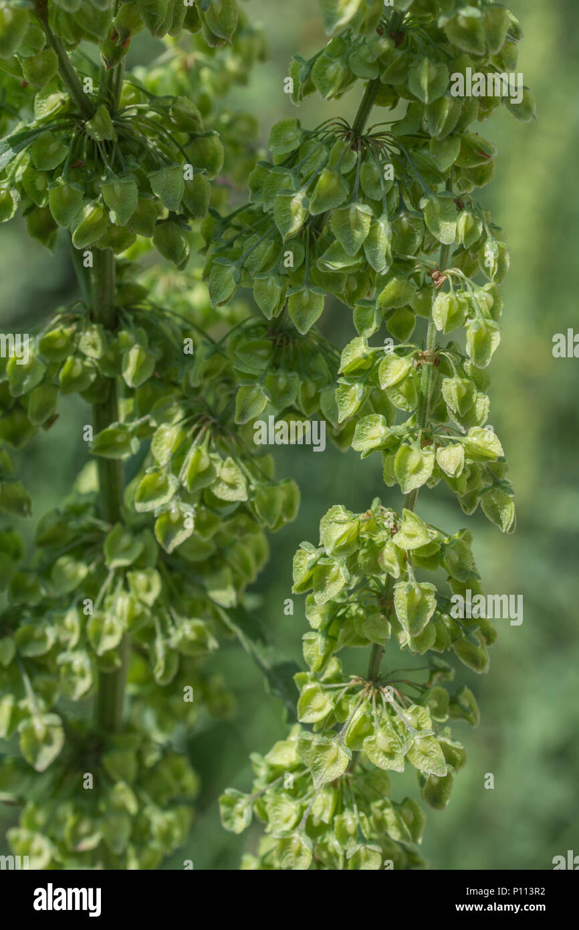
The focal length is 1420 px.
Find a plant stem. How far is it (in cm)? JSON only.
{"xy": [357, 128], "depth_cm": 12.7}
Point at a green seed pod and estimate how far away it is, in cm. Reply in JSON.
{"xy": [414, 605], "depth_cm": 12.1}
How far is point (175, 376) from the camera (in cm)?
15.0
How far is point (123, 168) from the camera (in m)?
0.132
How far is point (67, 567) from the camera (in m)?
0.154
